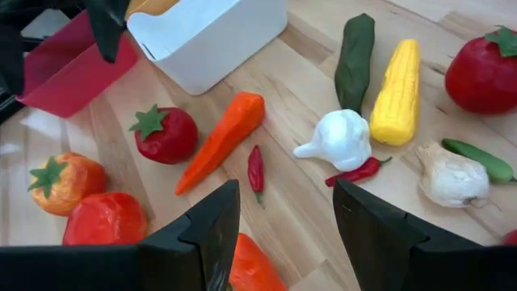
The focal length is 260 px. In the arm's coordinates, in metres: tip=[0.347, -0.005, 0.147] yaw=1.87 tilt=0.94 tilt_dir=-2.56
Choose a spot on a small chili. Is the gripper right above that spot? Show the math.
Small chili: at (370, 166)
Spot straight below the gripper: (333, 249)
Error right in the image ≈ 0.043 m
Error up in the image ≈ 0.066 m
Image right, in the arm's axes = (cos(yaw), sin(yaw)) = (cos(1.87), sin(1.87)) = (-0.295, 0.956)
Image up, in the arm's axes = (-sin(yaw), cos(yaw)) = (-0.956, -0.295)
Move = error right × image right + error up × image up = 0.043 × (-0.295, 0.956) + 0.066 × (-0.956, -0.295) = (-0.076, 0.022) m
New position = tip + move = (0.347, -0.005) + (-0.076, 0.022) = (0.271, 0.017) m
Length of the move = √((-0.076)² + 0.022²) = 0.079 m
Lined up (within 0.02 m)? 0.079 ≥ 0.02, so no
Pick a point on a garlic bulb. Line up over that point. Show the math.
Garlic bulb: at (455, 185)
Spot straight below the gripper: (333, 249)
Error right in the image ≈ 0.097 m
Error up in the image ≈ 0.034 m
Image right, in the arm's axes = (cos(yaw), sin(yaw)) = (cos(1.87), sin(1.87)) = (-0.295, 0.956)
Image up, in the arm's axes = (-sin(yaw), cos(yaw)) = (-0.956, -0.295)
Move = error right × image right + error up × image up = 0.097 × (-0.295, 0.956) + 0.034 × (-0.956, -0.295) = (-0.061, 0.083) m
New position = tip + move = (0.347, -0.005) + (-0.061, 0.083) = (0.286, 0.078) m
Length of the move = √((-0.061)² + 0.083²) = 0.103 m
Lined up already (within 0.02 m)? 0.103 ≥ 0.02, so no
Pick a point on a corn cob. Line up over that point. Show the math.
Corn cob: at (393, 118)
Spot straight below the gripper: (333, 249)
Error right in the image ≈ 0.069 m
Error up in the image ≈ 0.099 m
Image right, in the arm's axes = (cos(yaw), sin(yaw)) = (cos(1.87), sin(1.87)) = (-0.295, 0.956)
Image up, in the arm's axes = (-sin(yaw), cos(yaw)) = (-0.956, -0.295)
Move = error right × image right + error up × image up = 0.069 × (-0.295, 0.956) + 0.099 × (-0.956, -0.295) = (-0.115, 0.037) m
New position = tip + move = (0.347, -0.005) + (-0.115, 0.037) = (0.232, 0.032) m
Length of the move = √((-0.115)² + 0.037²) = 0.121 m
Lined up already (within 0.02 m)? 0.121 ≥ 0.02, so no
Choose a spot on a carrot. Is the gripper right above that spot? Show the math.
Carrot: at (243, 116)
Spot straight below the gripper: (333, 249)
Error right in the image ≈ -0.076 m
Error up in the image ≈ 0.137 m
Image right, in the arm's axes = (cos(yaw), sin(yaw)) = (cos(1.87), sin(1.87)) = (-0.295, 0.956)
Image up, in the arm's axes = (-sin(yaw), cos(yaw)) = (-0.956, -0.295)
Move = error right × image right + error up × image up = -0.076 × (-0.295, 0.956) + 0.137 × (-0.956, -0.295) = (-0.109, -0.113) m
New position = tip + move = (0.347, -0.005) + (-0.109, -0.113) = (0.238, -0.118) m
Length of the move = √((-0.109)² + (-0.113)²) = 0.157 m
Lined up (within 0.02 m)? 0.157 ≥ 0.02, so no
